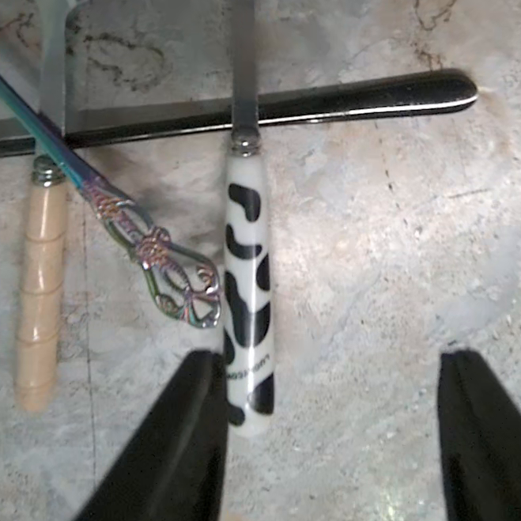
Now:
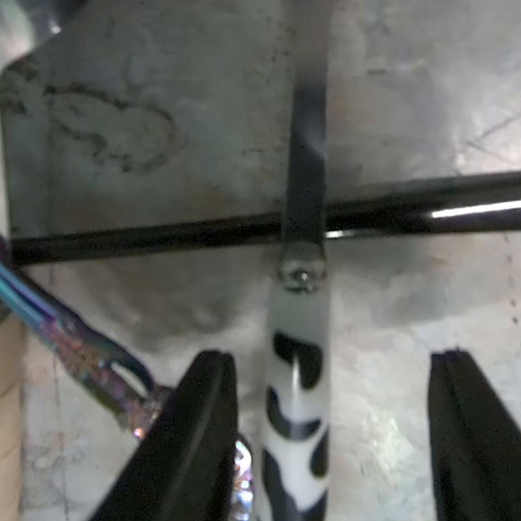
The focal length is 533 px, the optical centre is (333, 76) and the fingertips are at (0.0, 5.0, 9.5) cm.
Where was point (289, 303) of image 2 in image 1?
[238, 165]
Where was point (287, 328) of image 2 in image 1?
[237, 180]
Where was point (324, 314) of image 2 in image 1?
[263, 181]
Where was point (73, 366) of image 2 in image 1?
[100, 212]
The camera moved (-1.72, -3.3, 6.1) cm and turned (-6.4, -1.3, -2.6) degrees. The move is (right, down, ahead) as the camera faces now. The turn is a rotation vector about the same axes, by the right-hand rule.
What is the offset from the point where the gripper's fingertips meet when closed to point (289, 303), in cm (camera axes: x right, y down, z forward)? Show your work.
Same point in image 1: (238, 165)
Lens distortion: small
Corrected for the turn = (238, 165) rotated by (6.4, 1.3, 2.6) degrees = (249, 100)
Disparity in y = 100 − 303 = -203 px
Pixels from centre = 100 − 76 = 24 px
Depth = (focal length × move down − pixels from centre × move ahead) ÷ disparity = (533 × (-3.3) − 24 × 6.1) ÷ (-203) = (-1758.9 − 146.4) ÷ (-203) = -1905.3 ÷ (-203) = 9.4 cm
Right of the camera ≈ -0.8 cm
Down from the camera ≈ 3.8 cm
From the fingertips = (right, down, depth) − fingertips = (-0.8, 3.8, 9.4) − (0.0, 5.0, 9.5) = (-0.8, -1.2, -0.1) cm
Between the fingers? maybe
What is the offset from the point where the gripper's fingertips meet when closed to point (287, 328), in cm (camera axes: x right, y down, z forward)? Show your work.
Same point in image 1: (237, 180)
Lens distortion: small
Corrected for the turn = (237, 180) rotated by (6.4, 1.3, 2.6) degrees = (248, 115)
Disparity in y = 115 − 328 = -213 px
Pixels from centre = 115 − 76 = 39 px
Depth = (focal length × move down − pixels from centre × move ahead) ÷ disparity = (533 × (-3.3) − 39 × 6.1) ÷ (-213) = (-1758.9 − 237.9) ÷ (-213) = -1996.8 ÷ (-213) = 9.4 cm
Right of the camera ≈ -0.8 cm
Down from the camera ≈ 4.2 cm
From the fingertips = (right, down, depth) − fingertips = (-0.8, 4.2, 9.4) − (0.0, 5.0, 9.5) = (-0.8, -0.8, -0.1) cm
Between the fingers? yes
